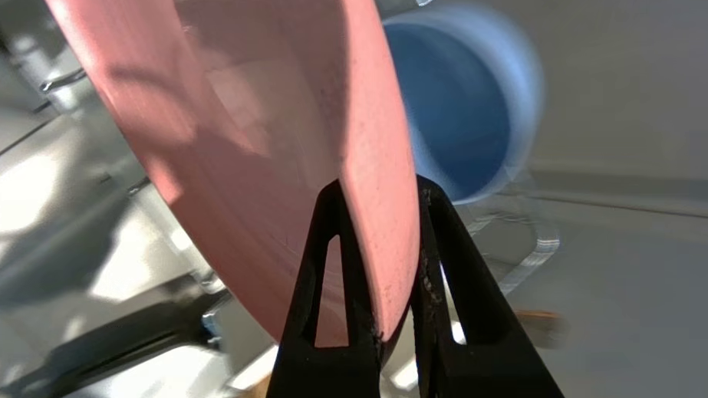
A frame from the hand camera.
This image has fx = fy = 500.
Question: which one closer to camera, the spot at <27, 218> or the spot at <424, 41>?
Answer: the spot at <424, 41>

Question: the depth at the spot at <449, 169>?
Answer: 30.9 cm

Question: Between the spot at <482, 67> and the spot at <449, 169>, what's the distance?
Answer: 7.0 cm

Question: Camera distance of the spot at <14, 55>?
Answer: 56.5 cm

Question: Say the depth of the spot at <144, 247>.
Answer: 78.2 cm

